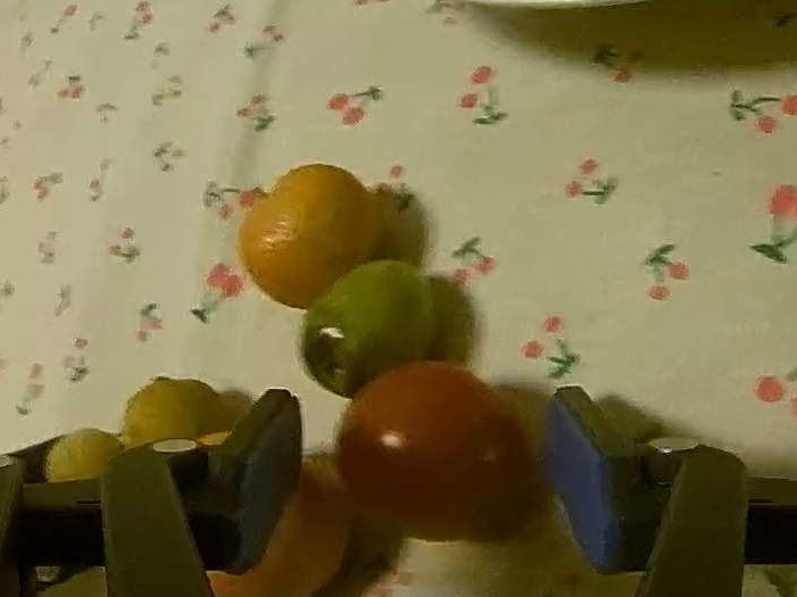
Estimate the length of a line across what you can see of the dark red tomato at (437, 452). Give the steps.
Actual size: about 3.4 cm
Edge pixels: (437, 362), (437, 539)
Apparent size = 539 - 362 = 177 px
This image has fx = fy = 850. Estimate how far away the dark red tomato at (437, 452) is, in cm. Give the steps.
Depth = focal length * actual size / apparent size = 850 * 3.4 / 177 = 16.3 cm
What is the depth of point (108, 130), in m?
0.305
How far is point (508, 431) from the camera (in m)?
0.155
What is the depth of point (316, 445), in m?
0.196
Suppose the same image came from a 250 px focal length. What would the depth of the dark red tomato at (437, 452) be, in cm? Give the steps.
Depth = focal length * actual size / apparent size = 250 * 3.4 / 177 = 4.8 cm
